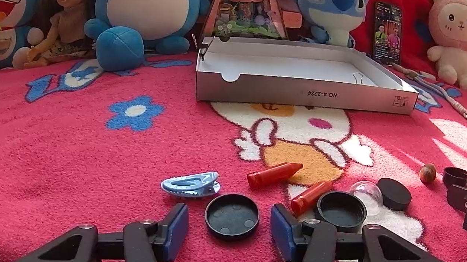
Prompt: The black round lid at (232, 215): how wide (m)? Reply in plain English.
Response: The black round lid at (232, 215) is roughly 0.033m across.

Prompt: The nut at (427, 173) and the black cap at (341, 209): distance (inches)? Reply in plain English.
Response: The nut at (427, 173) and the black cap at (341, 209) sit about 4.6in from each other.

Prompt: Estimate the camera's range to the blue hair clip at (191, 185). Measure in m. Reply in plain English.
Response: The depth of the blue hair clip at (191, 185) is 0.183m.

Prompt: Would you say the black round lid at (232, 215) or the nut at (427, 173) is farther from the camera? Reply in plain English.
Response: Comparing the nut at (427, 173) and the black round lid at (232, 215), the more distant object is the nut.

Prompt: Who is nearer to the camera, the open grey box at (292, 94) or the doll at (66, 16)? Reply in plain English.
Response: Of the doll at (66, 16) and the open grey box at (292, 94), the one nearer the lens is the open grey box.

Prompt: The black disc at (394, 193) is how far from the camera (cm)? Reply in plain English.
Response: From where the picture was taken, the black disc at (394, 193) is about 19.0cm away.

